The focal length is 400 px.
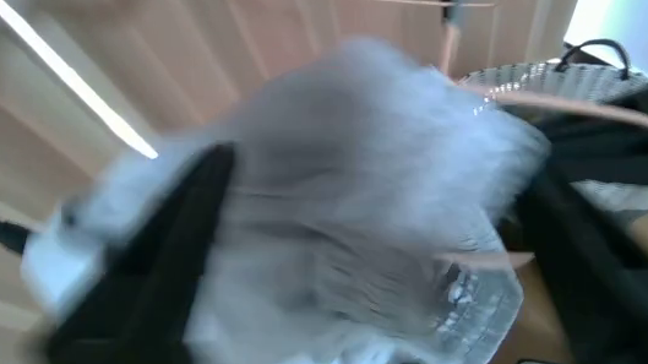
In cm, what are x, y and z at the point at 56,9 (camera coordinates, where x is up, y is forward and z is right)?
(22.3, 51.6, -34.4)

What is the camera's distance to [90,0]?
576 millimetres

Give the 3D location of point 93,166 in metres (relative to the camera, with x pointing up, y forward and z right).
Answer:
(0.031, 0.761, -0.431)

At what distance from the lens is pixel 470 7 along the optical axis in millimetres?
1021

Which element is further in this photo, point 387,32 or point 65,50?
point 387,32

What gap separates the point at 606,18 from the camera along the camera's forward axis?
4.212 ft

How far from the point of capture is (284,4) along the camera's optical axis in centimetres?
71.2

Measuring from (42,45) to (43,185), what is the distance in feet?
0.950

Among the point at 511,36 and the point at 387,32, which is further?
the point at 511,36

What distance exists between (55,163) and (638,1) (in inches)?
63.38

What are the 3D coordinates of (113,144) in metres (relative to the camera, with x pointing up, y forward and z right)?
(0.068, 0.707, -0.368)

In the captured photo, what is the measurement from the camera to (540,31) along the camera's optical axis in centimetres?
128.4

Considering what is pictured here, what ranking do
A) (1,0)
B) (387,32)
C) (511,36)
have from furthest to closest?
(511,36) → (387,32) → (1,0)

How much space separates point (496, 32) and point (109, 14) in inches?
39.96

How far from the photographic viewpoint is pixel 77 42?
0.539 meters

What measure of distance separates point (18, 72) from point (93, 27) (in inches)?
4.58

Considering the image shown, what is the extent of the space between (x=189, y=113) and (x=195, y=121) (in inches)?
0.93

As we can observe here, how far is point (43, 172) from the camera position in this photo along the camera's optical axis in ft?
2.341

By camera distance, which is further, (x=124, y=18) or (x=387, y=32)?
(x=387, y=32)

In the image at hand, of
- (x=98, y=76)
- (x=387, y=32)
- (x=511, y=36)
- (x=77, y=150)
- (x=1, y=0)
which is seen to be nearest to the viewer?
(x=1, y=0)

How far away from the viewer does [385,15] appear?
0.880m

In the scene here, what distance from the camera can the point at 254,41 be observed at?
2.466 feet

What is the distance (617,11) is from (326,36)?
42.28 inches
